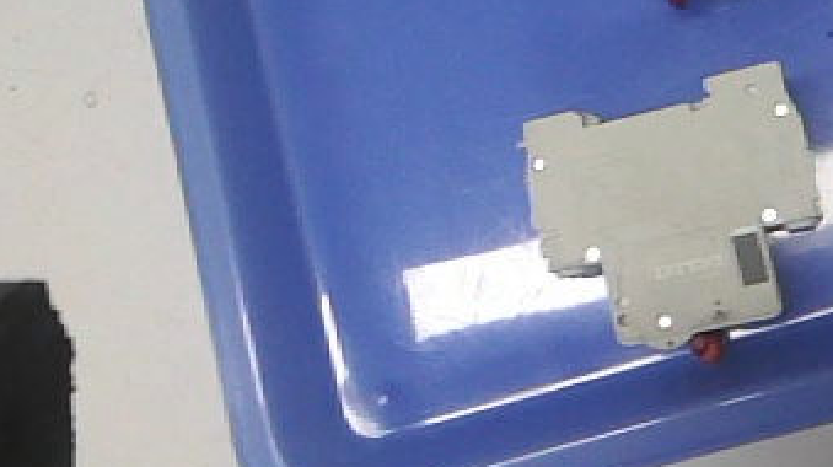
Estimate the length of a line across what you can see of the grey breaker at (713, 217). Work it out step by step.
Actual span: about 7.4 cm
Edges: (545, 258), (817, 192)
Span in the image = sqrt((817 - 545)^2 + (258 - 192)^2) = 280 px
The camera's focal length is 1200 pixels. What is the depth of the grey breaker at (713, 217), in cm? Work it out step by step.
Distance = focal length * actual span / span in the image = 1200 * 7.4 / 280 = 31.7 cm
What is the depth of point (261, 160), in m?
0.381
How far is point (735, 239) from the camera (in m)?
0.315
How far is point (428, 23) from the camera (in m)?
0.386
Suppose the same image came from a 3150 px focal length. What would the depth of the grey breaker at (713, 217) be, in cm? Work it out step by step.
Distance = focal length * actual span / span in the image = 3150 * 7.4 / 280 = 83.2 cm
